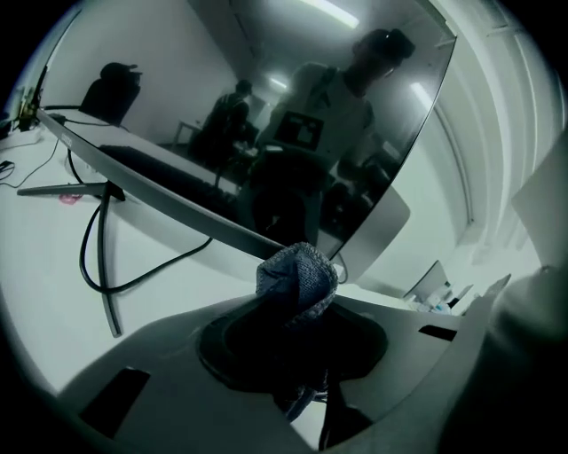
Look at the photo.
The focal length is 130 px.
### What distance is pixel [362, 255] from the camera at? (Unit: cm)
Roughly 29.0 cm from the viewpoint.

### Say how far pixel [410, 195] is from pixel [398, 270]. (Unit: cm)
Approximately 54.1 cm.

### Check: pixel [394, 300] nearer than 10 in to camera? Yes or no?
no

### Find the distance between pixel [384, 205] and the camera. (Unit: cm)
Estimated at 23.7 cm.

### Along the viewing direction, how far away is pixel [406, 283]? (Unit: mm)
888 mm.

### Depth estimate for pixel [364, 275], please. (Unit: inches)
About 28.5 in from the camera.

